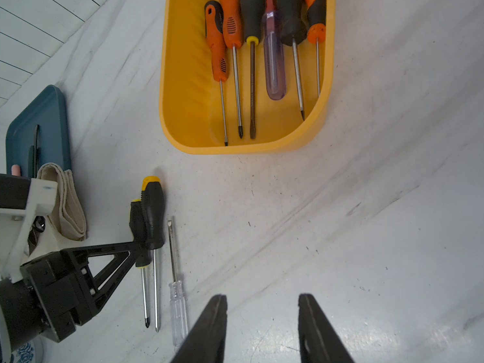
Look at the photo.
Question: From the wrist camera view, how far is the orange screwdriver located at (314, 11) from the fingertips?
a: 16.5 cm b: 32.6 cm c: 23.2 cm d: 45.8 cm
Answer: c

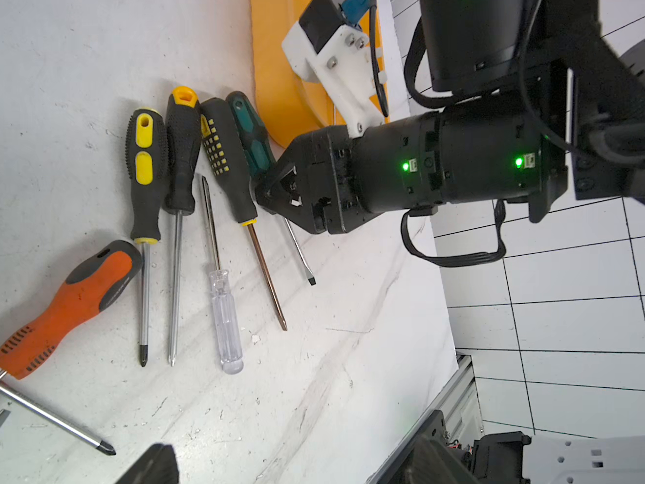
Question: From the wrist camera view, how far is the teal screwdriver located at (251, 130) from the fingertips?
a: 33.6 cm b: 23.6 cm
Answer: b

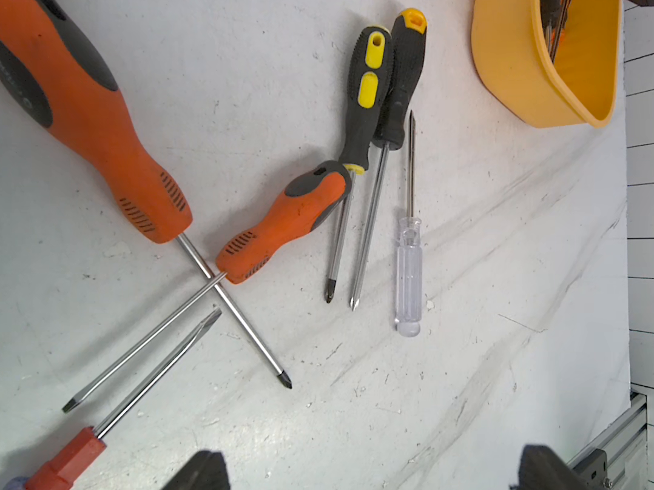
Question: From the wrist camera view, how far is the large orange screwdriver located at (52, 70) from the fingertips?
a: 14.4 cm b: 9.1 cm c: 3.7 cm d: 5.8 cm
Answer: a

